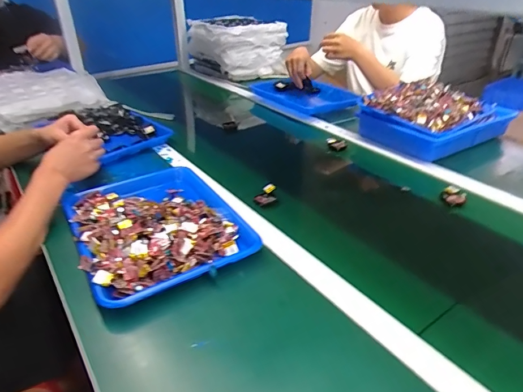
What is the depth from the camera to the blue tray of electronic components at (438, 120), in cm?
102.1
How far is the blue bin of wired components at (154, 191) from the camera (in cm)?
67.7
